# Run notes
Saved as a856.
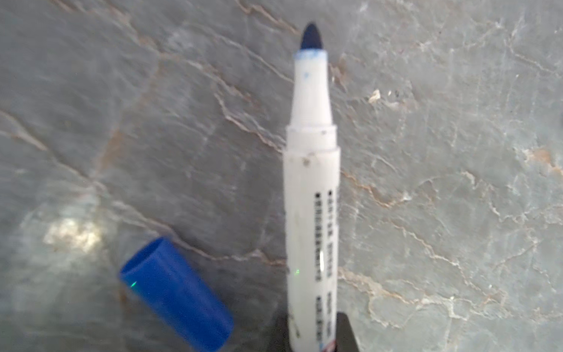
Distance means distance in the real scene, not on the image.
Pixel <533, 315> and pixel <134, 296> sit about 24.5 centimeters from each other.
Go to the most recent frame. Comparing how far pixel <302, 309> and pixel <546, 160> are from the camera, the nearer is pixel <302, 309>.
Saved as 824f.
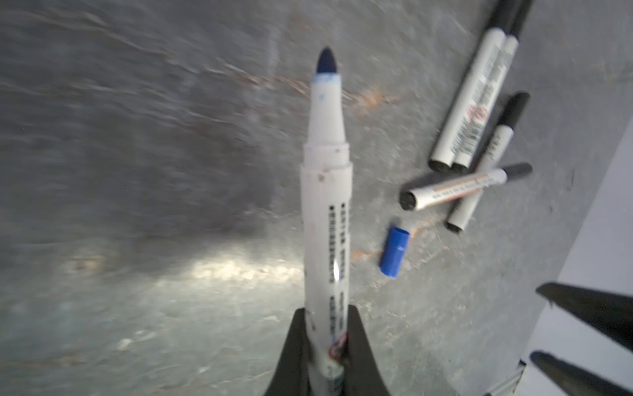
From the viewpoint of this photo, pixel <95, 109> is 8.0 centimeters away.
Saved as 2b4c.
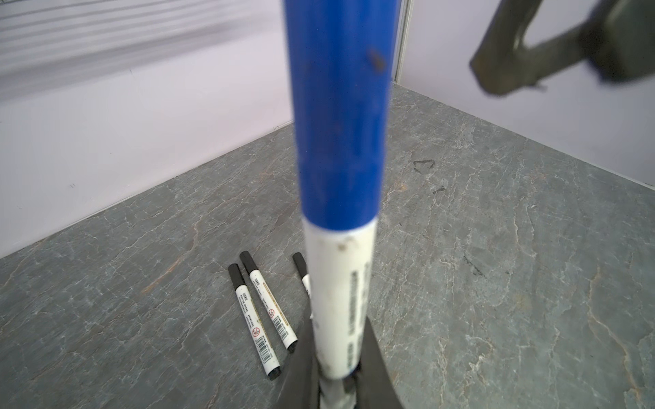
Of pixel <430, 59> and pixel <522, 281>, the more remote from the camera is pixel <430, 59>.
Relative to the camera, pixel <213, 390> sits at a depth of 23.1 centimeters.
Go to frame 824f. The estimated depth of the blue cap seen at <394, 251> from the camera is 17.1 centimeters.
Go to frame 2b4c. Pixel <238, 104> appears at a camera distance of 47.2 centimeters.
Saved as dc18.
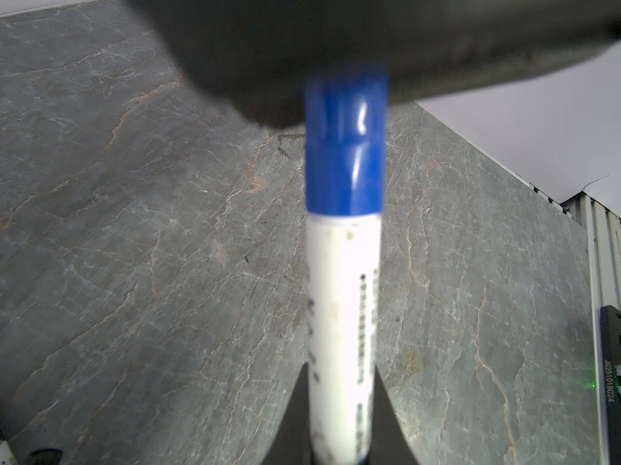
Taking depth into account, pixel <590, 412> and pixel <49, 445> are 43.0 centimeters apart.
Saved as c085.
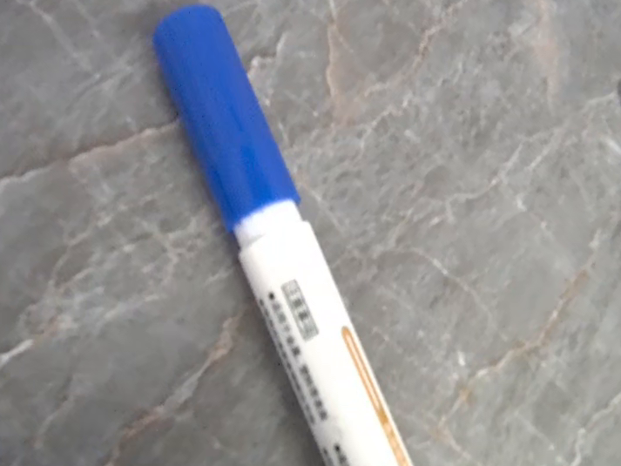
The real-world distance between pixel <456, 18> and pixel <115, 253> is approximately 8.4 centimeters.
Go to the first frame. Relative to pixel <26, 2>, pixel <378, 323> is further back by 4.8 centimeters.
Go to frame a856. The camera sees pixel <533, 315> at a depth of 16.1 centimeters.
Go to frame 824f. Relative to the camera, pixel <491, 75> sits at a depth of 17.0 centimeters.
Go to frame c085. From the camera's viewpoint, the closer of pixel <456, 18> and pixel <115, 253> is pixel <115, 253>.
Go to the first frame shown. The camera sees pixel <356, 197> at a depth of 10.0 centimeters.
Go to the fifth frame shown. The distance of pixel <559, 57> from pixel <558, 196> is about 3.0 centimeters.
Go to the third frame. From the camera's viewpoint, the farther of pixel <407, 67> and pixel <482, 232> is pixel <407, 67>.
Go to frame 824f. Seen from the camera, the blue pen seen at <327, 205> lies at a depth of 5.6 centimeters.
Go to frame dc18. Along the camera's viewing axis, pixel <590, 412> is 23.7 centimeters out.
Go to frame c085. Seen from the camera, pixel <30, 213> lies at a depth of 10.4 centimeters.
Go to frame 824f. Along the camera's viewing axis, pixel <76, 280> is 8.9 centimeters out.
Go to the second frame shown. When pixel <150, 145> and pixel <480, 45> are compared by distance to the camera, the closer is pixel <150, 145>.
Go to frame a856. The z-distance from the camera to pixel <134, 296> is 7.9 centimeters.
